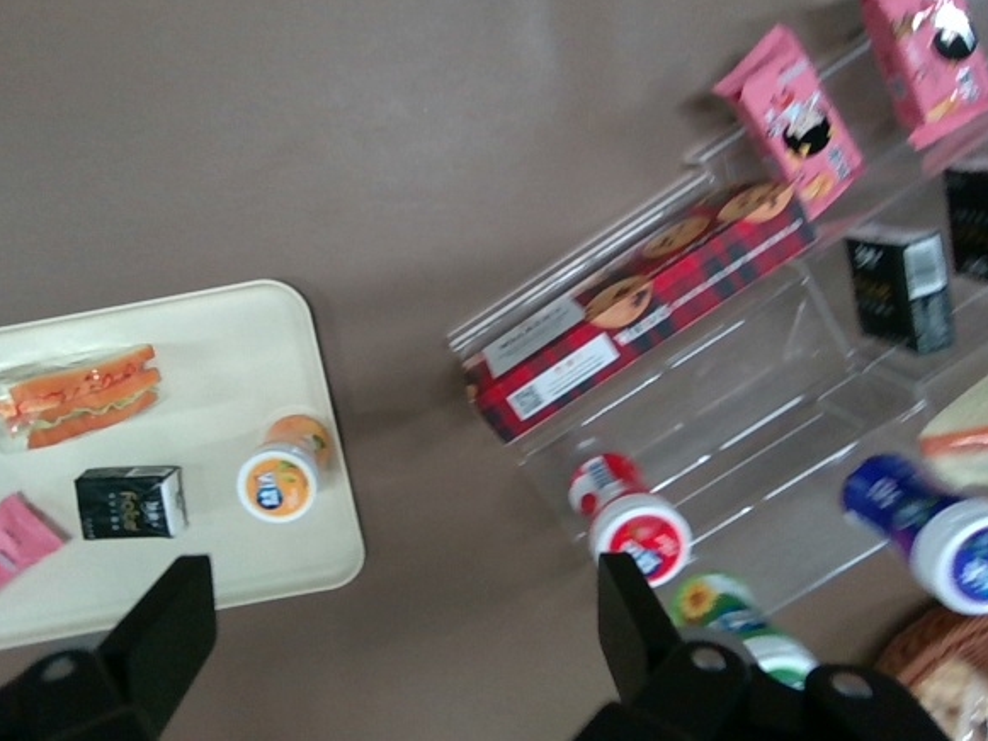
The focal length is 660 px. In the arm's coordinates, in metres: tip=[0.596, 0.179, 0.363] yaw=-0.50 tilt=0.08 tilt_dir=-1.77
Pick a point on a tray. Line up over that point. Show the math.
Tray: at (235, 357)
Spot straight below the gripper: (431, 308)
Error right in the image ≈ -0.154 m
Error up in the image ≈ -0.034 m
Image right, in the arm's axes = (cos(yaw), sin(yaw)) = (cos(-0.50), sin(-0.50)) = (0.878, -0.479)
Image up, in the arm's axes = (-sin(yaw), cos(yaw)) = (0.479, 0.878)
Move = error right × image right + error up × image up = -0.154 × (0.878, -0.479) + (-0.034) × (0.479, 0.878) = (-0.151, 0.044) m
Target = tip + move = (0.596, 0.179) + (-0.151, 0.044) = (0.445, 0.223) m
Length of the move = √((-0.151)² + 0.044²) = 0.157 m
Already lined up (within 0.02 m)? 0.157 ≥ 0.02, so no
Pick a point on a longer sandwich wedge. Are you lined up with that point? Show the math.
Longer sandwich wedge: at (959, 449)
Spot straight below the gripper: (431, 308)
Error right in the image ≈ 0.303 m
Error up in the image ≈ -0.062 m
Image right, in the arm's axes = (cos(yaw), sin(yaw)) = (cos(-0.50), sin(-0.50)) = (0.878, -0.479)
Image up, in the arm's axes = (-sin(yaw), cos(yaw)) = (0.479, 0.878)
Move = error right × image right + error up × image up = 0.303 × (0.878, -0.479) + (-0.062) × (0.479, 0.878) = (0.236, -0.200) m
Target = tip + move = (0.596, 0.179) + (0.236, -0.200) = (0.832, -0.021) m
Length of the move = √(0.236² + (-0.200)²) = 0.309 m
Lined up (within 0.02 m)? 0.309 ≥ 0.02, so no
